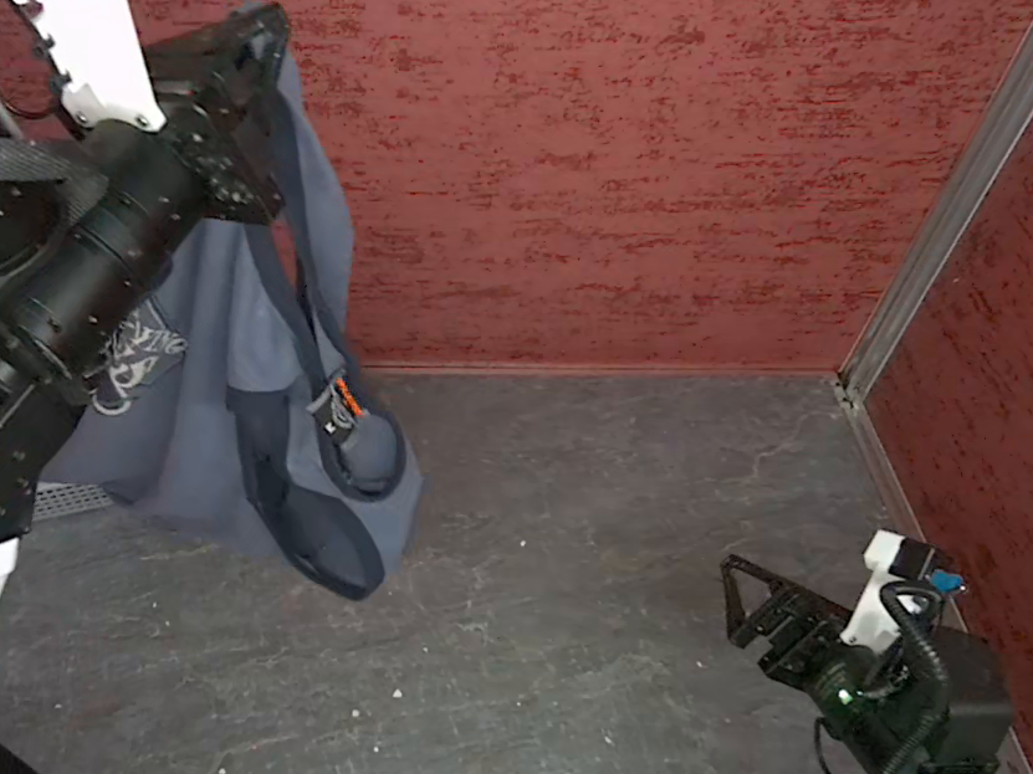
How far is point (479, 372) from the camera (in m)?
1.259
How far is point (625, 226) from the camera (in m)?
1.087
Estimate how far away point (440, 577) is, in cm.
103.6
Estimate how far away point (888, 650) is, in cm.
69.8
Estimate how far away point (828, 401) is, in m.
1.226
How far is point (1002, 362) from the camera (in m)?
1.002
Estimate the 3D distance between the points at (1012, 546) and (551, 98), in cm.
69.6
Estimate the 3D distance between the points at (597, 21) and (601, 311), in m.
0.389
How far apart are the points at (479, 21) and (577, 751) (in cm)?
73.7
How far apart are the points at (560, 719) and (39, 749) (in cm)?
52.6
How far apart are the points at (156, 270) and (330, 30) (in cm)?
63.3
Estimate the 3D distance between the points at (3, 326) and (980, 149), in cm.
107.2
